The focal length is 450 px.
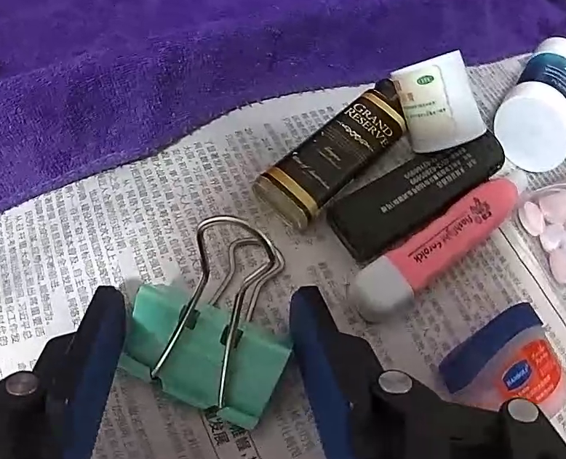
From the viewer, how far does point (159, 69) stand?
0.133 m

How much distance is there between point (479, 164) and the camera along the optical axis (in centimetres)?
15.5

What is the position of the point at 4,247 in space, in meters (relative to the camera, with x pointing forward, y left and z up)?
(0.124, 0.089, -0.008)

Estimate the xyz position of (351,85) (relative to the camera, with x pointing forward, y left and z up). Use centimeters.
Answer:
(18.2, -3.0, 6.0)

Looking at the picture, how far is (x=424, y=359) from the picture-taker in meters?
0.127

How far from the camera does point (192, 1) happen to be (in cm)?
19.7

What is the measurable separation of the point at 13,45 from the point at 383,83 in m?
0.171

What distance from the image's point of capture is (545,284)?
0.146 metres

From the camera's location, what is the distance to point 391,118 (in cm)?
16.4

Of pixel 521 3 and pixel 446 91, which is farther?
pixel 521 3

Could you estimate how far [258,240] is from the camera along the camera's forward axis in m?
0.141

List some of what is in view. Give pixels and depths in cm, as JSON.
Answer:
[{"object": "newspaper", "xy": [68, 248], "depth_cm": 12.8}, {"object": "purple towel", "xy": [178, 8], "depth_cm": 19.3}, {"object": "green binder clip", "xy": [206, 352], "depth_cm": 11.3}]

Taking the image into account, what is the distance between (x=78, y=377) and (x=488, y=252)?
0.449ft

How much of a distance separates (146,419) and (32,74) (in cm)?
10.9

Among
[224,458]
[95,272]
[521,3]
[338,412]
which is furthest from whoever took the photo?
[521,3]

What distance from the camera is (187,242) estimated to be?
0.447ft

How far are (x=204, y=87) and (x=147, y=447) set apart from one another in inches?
4.55

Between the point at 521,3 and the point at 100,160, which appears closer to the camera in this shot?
the point at 100,160
